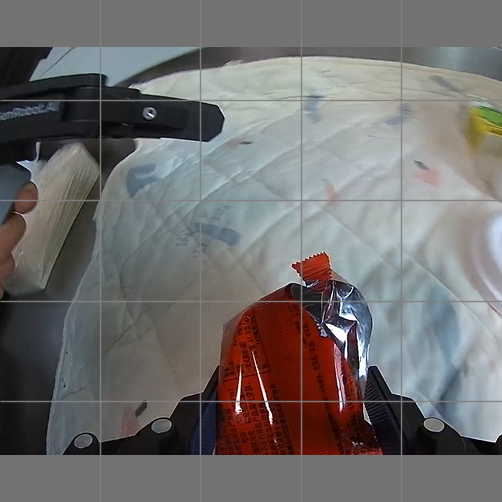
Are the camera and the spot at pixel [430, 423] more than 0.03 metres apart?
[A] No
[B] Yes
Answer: B
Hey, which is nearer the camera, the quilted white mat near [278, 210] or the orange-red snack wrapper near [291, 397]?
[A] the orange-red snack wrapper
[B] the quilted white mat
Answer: A
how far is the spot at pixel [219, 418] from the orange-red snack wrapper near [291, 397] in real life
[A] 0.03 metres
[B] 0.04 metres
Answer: A
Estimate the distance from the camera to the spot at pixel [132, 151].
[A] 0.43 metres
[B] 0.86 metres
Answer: A
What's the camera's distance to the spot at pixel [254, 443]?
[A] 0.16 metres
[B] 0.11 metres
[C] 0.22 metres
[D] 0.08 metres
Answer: D
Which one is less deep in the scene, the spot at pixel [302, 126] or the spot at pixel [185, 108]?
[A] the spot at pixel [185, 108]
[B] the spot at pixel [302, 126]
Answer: A
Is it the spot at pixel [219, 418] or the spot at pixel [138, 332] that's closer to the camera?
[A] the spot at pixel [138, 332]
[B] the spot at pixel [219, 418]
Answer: B
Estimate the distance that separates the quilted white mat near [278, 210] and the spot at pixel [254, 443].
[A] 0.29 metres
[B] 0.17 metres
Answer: B
